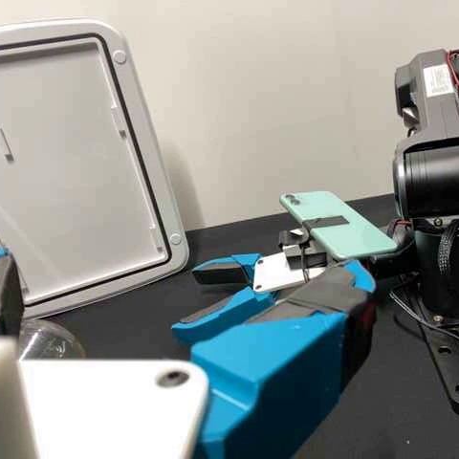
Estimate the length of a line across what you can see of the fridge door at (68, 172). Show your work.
Physical size ≈ 35.2 cm
Edge pixels: (23, 23), (107, 297)
Size in the image = √((107 - 23)² + (297 - 23)²) = 287 px
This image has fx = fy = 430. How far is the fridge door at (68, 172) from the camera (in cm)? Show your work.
Depth = focal length × physical size / size in the image = 430 × 35.2 / 287 = 52.7 cm
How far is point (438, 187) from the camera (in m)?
0.33
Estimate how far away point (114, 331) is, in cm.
50.9
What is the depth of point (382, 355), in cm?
37.1
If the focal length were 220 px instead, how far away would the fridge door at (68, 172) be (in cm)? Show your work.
Depth = focal length × physical size / size in the image = 220 × 35.2 / 287 = 27.0 cm
